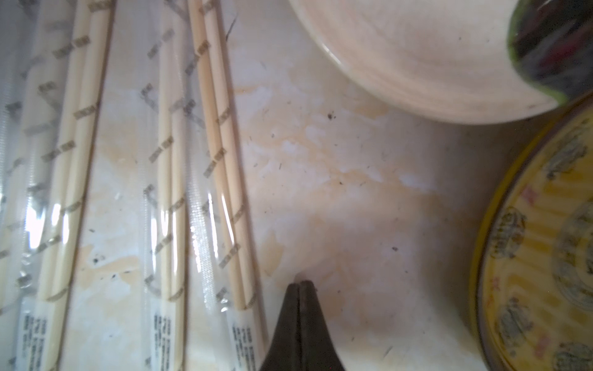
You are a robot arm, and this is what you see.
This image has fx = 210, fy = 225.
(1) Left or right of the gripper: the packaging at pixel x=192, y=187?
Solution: Left.
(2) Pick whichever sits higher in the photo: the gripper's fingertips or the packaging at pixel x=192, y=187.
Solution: The packaging at pixel x=192, y=187.
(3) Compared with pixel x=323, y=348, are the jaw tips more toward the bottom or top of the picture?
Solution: Top.
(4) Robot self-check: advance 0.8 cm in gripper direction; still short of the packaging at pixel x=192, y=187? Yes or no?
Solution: yes
